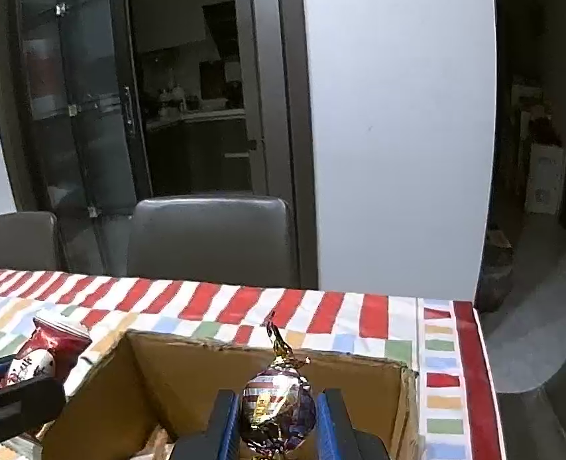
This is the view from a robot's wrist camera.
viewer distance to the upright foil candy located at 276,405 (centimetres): 11
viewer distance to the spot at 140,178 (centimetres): 165
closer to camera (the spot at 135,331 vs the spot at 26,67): spot at 135,331
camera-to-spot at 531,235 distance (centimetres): 259
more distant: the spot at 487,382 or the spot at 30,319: spot at 30,319
